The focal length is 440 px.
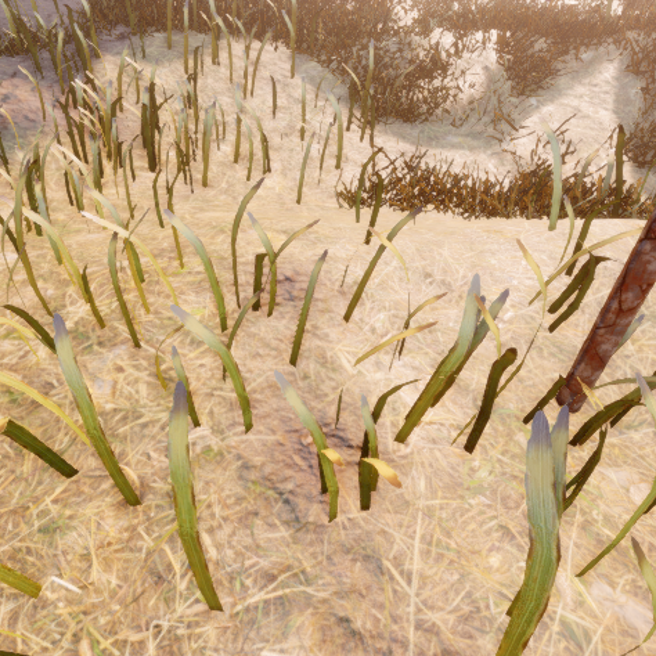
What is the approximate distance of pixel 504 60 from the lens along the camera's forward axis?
7845 mm

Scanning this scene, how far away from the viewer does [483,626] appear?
1.74m

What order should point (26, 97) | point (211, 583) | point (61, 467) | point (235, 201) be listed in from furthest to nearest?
1. point (26, 97)
2. point (235, 201)
3. point (61, 467)
4. point (211, 583)

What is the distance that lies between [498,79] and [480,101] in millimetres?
416

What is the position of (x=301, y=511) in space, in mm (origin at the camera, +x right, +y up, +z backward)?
(-137, -880, -2074)

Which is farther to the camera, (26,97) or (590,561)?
(26,97)

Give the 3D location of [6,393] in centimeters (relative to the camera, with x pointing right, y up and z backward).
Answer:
(-200, -41, -254)

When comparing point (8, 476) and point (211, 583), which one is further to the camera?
point (8, 476)

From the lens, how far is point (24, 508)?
2.06 metres

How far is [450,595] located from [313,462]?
828mm

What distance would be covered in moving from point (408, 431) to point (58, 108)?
7.43 metres

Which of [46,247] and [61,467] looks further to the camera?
[46,247]

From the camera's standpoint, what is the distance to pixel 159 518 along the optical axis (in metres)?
2.04

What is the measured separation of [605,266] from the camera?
4059 millimetres

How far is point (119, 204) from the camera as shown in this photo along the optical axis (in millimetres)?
5577

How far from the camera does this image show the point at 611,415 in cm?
262

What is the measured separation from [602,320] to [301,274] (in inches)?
75.6

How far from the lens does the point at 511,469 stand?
2.50m

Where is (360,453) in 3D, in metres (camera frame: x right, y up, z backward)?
(0.16, -0.67, -2.35)

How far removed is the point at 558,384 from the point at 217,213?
4.09 metres

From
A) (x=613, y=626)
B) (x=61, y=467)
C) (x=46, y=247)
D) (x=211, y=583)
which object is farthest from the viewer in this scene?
(x=46, y=247)

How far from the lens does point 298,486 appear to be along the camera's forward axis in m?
2.16

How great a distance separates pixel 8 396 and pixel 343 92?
7829 mm
